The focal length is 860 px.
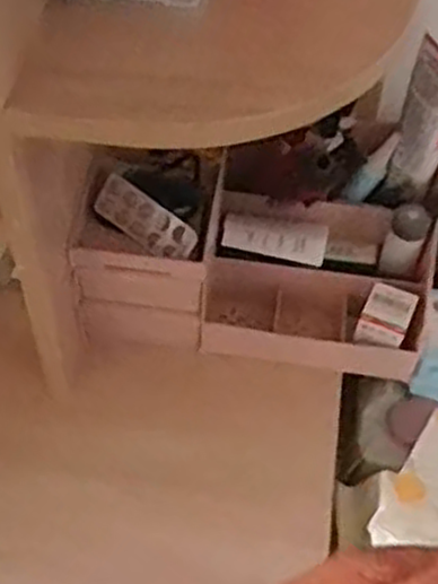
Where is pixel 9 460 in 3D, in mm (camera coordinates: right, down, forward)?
(-176, 142, 705)

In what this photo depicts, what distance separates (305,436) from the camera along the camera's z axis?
2.279ft

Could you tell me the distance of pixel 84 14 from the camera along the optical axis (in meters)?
0.54

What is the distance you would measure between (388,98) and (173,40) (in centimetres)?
25.9

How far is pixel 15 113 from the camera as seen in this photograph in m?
0.49

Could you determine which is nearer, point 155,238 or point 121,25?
point 121,25

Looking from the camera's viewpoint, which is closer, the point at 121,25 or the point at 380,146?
the point at 121,25

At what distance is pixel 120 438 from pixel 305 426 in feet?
0.51

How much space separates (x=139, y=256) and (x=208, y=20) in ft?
0.65

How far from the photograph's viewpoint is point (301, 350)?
0.73 metres

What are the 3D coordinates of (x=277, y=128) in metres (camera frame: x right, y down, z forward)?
(0.033, -0.094, 0.497)

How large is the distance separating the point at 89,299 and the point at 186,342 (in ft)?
0.31

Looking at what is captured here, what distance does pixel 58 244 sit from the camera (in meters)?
0.64

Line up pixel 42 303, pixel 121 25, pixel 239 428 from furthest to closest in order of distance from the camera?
pixel 239 428, pixel 42 303, pixel 121 25

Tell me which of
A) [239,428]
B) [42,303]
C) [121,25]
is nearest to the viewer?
[121,25]

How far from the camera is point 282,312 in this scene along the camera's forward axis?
77.0 centimetres

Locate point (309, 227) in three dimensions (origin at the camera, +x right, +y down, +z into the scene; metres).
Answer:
(0.075, -0.054, 0.731)

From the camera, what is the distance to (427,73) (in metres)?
0.68

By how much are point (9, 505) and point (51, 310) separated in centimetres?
16.7

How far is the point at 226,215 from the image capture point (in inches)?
28.34

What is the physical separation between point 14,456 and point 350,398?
0.968 feet

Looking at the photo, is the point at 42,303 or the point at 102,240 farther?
the point at 102,240

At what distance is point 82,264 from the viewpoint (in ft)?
2.22
